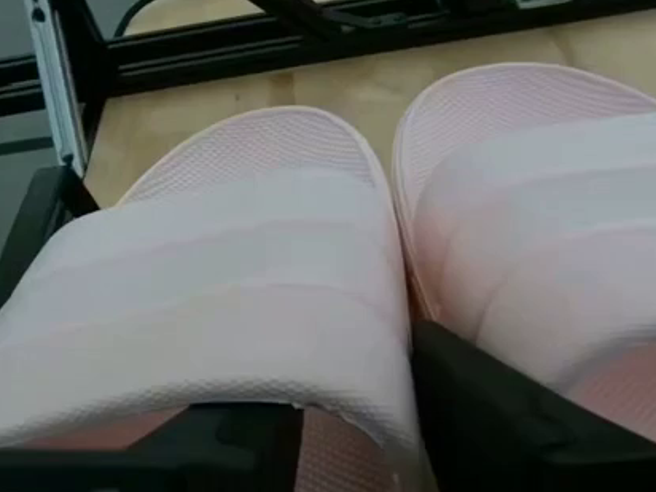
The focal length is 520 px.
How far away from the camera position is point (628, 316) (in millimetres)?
82

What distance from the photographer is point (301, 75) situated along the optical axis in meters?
0.499

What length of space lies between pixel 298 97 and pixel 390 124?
0.319 feet

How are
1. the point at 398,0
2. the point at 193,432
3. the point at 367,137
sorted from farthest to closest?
the point at 398,0, the point at 367,137, the point at 193,432

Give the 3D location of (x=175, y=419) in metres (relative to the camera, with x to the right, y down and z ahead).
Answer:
(-0.019, 0.022, 0.064)

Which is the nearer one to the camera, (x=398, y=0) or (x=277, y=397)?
(x=277, y=397)

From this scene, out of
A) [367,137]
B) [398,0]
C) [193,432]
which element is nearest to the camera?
[193,432]

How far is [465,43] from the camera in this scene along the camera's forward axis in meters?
0.492

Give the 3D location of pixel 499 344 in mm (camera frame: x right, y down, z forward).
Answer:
(30, 18, 92)

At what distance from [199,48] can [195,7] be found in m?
0.094

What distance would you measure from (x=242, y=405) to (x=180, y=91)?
0.499 metres

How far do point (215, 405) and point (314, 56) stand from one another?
0.487 metres

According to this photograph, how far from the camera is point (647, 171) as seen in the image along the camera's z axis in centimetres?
11.1

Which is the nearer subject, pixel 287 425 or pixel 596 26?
pixel 287 425

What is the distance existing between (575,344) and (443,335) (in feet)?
0.075

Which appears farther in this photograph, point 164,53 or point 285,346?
point 164,53

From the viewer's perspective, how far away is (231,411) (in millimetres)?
66

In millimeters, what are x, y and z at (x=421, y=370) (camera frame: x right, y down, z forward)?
(17, 23, 95)

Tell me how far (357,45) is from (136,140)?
229mm

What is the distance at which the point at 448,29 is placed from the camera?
493mm

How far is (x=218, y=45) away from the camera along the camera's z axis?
54.5 cm

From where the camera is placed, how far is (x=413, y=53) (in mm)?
494

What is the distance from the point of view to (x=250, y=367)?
0.079 meters
